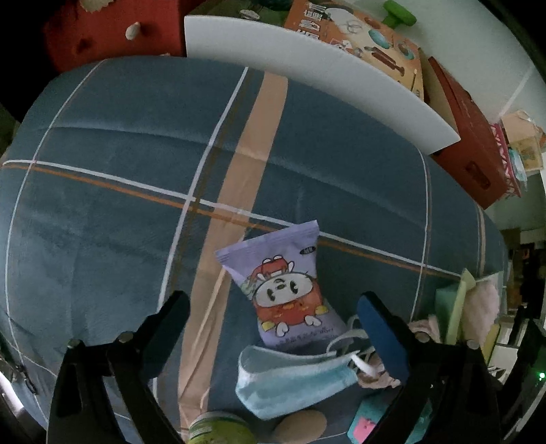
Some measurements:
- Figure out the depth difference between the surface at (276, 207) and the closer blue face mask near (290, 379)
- Approx. 3.6cm
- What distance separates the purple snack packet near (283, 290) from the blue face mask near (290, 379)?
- Approx. 6.6cm
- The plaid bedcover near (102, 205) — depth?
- Approx. 11.8cm
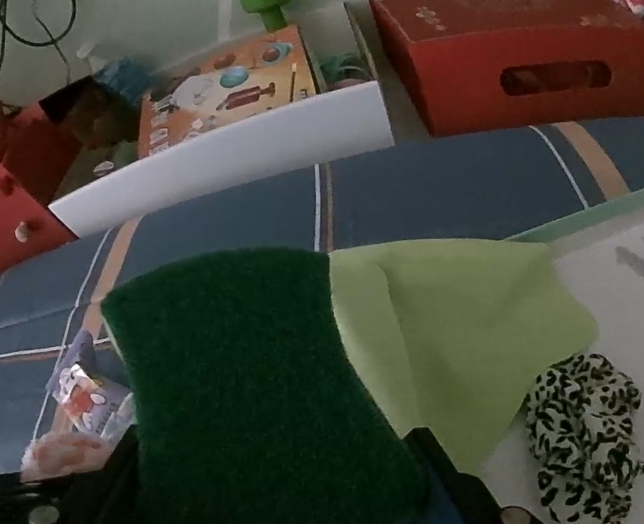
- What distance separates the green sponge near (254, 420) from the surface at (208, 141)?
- Approx. 35.1cm
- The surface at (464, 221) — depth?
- Approx. 28.3cm
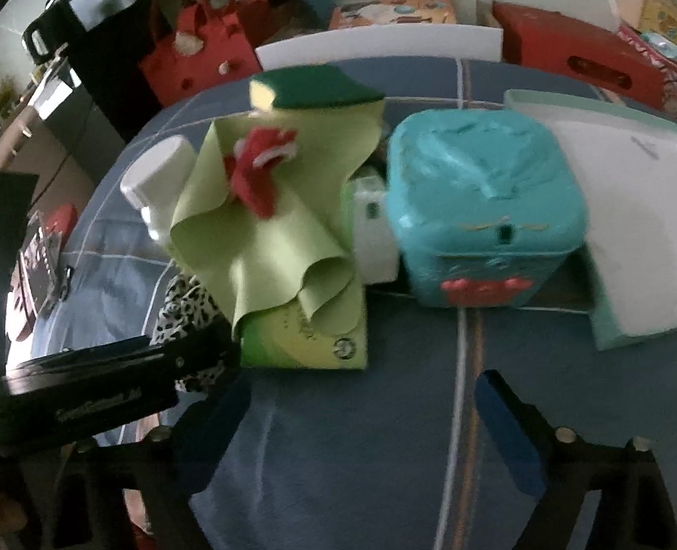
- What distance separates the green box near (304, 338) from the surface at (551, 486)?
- Approx. 12.0cm
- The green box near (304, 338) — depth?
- Approx. 14.3cm
